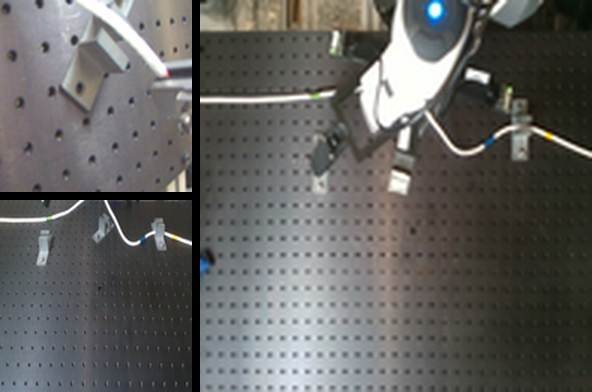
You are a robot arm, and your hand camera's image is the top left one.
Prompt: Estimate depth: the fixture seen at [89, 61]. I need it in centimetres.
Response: Approx. 17.9 cm.

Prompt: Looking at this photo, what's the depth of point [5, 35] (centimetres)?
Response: Approx. 14.4 cm.

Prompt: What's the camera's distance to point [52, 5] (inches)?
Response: Approx. 6.4 in.

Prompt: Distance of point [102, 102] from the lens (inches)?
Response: Approx. 7.5 in.

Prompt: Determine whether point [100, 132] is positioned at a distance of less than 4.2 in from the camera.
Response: Nope.

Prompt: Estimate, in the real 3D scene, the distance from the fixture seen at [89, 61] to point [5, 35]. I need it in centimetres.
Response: Approx. 6.7 cm.

